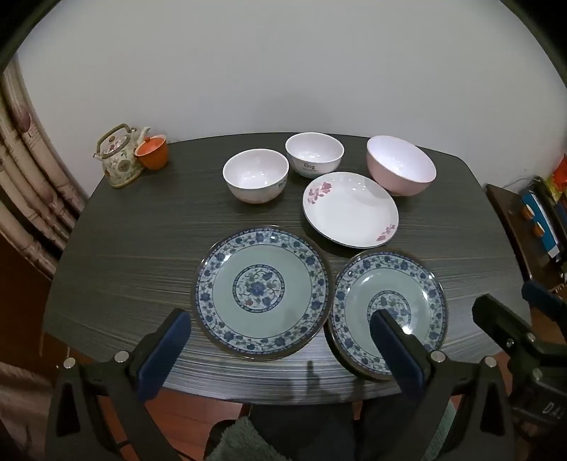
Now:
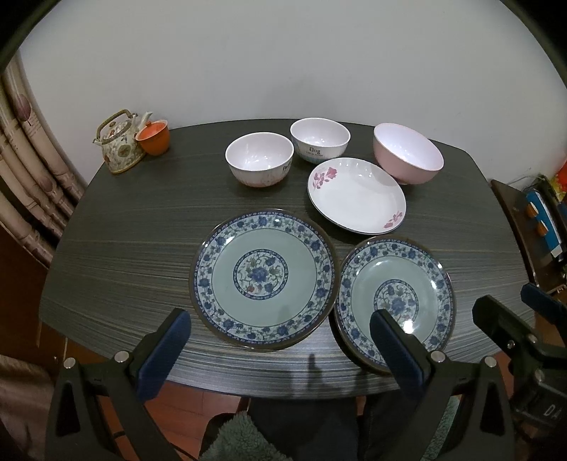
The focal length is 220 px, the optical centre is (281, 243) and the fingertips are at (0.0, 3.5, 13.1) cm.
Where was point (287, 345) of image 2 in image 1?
[285, 354]
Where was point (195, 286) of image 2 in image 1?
[197, 301]
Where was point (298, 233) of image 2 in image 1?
[294, 249]
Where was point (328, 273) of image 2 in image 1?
[322, 287]
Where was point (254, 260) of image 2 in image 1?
[252, 275]
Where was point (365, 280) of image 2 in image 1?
[358, 292]
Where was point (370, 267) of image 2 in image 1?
[363, 279]
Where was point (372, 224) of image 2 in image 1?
[365, 237]
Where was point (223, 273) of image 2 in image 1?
[223, 287]
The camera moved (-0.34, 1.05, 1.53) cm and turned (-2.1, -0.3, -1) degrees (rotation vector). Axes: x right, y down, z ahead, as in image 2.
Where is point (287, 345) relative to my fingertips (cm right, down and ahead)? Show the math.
In image 1: (285, 354)
Lens distortion: small
Without the rotation = (285, 354) rotated by (2.1, 0.3, 1) degrees = (284, 344)
Shift in x = 284 − 287 = -3 px, too small to triangulate
Estimated depth ≈ 22.1 cm
Right of the camera ≈ 0.7 cm
Down from the camera ≈ 11.1 cm
From the fingertips = (right, down, depth) − fingertips = (0.7, 11.1, 22.1) − (0.0, 3.5, 13.1) = (0.7, 7.6, 9.0) cm
If I closed now, would that point be between the fingertips? no
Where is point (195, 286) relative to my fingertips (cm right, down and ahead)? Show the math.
In image 1: (197, 301)
Lens distortion: small
Without the rotation = (197, 301) rotated by (2.1, 0.3, 1) degrees = (198, 291)
Shift in y = 291 − 286 = 5 px, too small to triangulate
Estimated depth ≈ 26.5 cm
Right of the camera ≈ -11.2 cm
Down from the camera ≈ 5.6 cm
From the fingertips = (right, down, depth) − fingertips = (-11.2, 5.6, 26.5) − (0.0, 3.5, 13.1) = (-11.2, 2.1, 13.4) cm
If I closed now, would that point be between the fingertips? no
